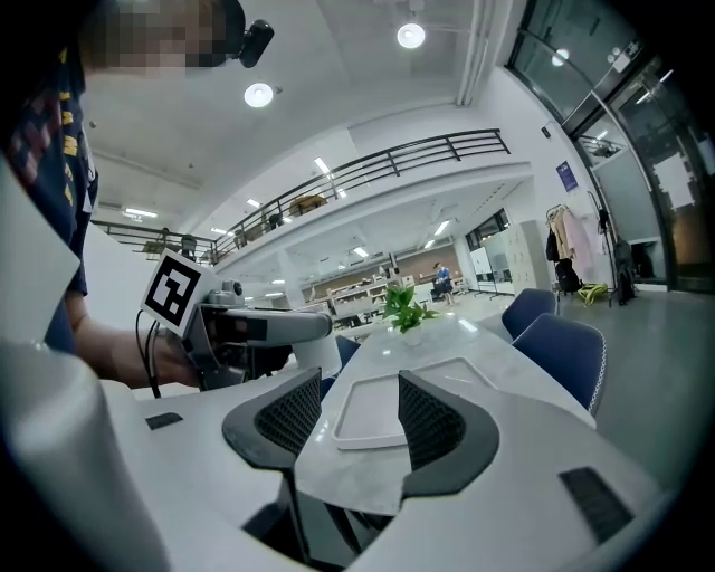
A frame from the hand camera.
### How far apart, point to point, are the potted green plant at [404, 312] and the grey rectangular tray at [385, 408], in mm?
462 mm.

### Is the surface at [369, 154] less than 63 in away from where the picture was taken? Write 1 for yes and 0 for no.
0

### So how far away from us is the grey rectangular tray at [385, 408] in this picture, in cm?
37.8 cm.

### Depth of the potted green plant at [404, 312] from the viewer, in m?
0.771 m.

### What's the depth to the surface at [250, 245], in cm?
323.9 cm.

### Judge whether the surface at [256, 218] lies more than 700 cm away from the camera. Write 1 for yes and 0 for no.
0

